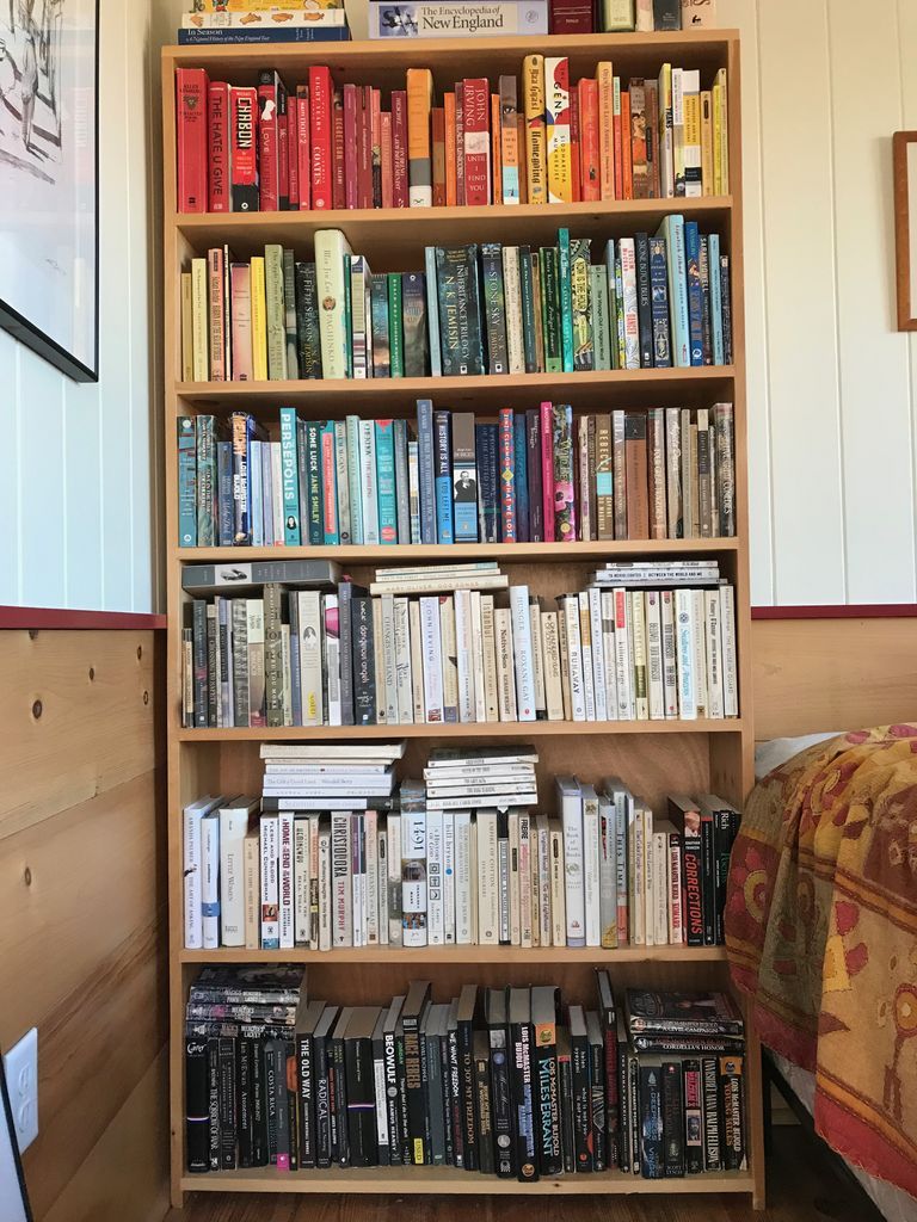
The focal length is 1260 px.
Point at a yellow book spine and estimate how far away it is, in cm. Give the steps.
Position in the image: (535, 129)
Opposite edges: (531, 55), (537, 203)
Size in the image = √((537 - 531)² + (203 - 55)²) = 148 px
Real size ≈ 23.6 cm
Distance = focal length × real size / size in the image = 1260 × 23.6 / 148 = 200.9 cm
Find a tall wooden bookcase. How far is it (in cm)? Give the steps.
Position in the image: (522, 561)
Opposite edges: (454, 1185), (462, 48)
Size in the image = √((462 - 454)² + (1185 - 48)²) = 1137 px
Real size ≈ 183.6 cm
Distance = focal length × real size / size in the image = 1260 × 183.6 / 1137 = 203.5 cm
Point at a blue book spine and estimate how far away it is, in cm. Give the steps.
Position in the image: (565, 300)
Opposite edges: (562, 229), (568, 372)
Size in the image = √((568 - 562)² + (372 - 229)²) = 143 px
Real size ≈ 23.0 cm
Distance = focal length × real size / size in the image = 1260 × 23.0 / 143 = 202.7 cm
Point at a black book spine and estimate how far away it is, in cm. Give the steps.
Position in the image: (523, 1103)
Opposite edges: (519, 1023), (525, 1180)
Size in the image = √((525 - 519)² + (1180 - 1023)²) = 157 px
Real size ≈ 24.5 cm
Distance = focal length × real size / size in the image = 1260 × 24.5 / 157 = 196.6 cm
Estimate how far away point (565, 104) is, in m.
2.003
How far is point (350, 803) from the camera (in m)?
2.003
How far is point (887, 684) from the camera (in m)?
2.189
